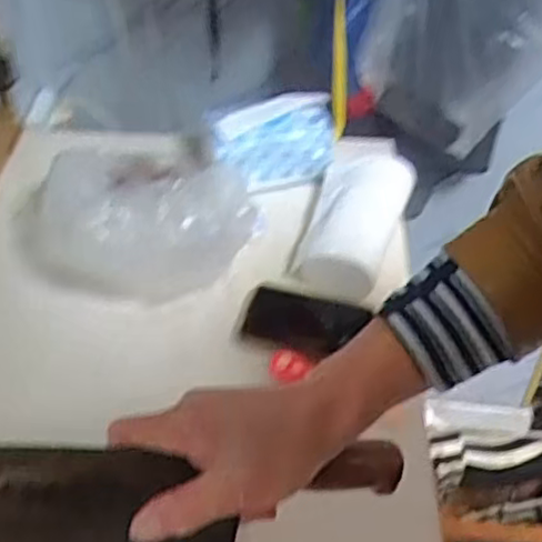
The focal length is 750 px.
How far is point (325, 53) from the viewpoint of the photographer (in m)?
1.021

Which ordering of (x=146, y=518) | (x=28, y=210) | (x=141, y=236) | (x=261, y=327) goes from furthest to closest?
(x=261, y=327) → (x=28, y=210) → (x=141, y=236) → (x=146, y=518)

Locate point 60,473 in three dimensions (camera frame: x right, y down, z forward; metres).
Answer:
(-0.102, 0.098, 0.373)

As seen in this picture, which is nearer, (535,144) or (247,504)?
(247,504)

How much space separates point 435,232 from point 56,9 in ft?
2.126

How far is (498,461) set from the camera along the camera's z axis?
3.406 feet

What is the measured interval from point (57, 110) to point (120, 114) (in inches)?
10.80

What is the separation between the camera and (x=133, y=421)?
39.8cm

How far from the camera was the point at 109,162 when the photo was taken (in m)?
0.814

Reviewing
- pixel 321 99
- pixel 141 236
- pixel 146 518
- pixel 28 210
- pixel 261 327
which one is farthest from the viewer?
pixel 261 327

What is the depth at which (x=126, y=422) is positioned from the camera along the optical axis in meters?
0.398

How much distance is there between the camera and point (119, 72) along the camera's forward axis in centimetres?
116.0

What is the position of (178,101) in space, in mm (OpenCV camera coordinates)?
(-156, -285, 1262)

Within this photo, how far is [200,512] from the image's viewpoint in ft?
1.292

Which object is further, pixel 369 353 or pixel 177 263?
pixel 177 263

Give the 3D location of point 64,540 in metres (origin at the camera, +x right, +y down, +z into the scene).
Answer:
(-0.100, 0.131, 0.376)

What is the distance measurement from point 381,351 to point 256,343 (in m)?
0.303

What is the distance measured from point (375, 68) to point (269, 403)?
61.2cm

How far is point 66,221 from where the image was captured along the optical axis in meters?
0.755

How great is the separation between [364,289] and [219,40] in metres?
0.509

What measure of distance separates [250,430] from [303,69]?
74.3cm

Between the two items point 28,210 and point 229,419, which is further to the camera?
point 28,210

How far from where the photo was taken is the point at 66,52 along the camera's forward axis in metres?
1.127
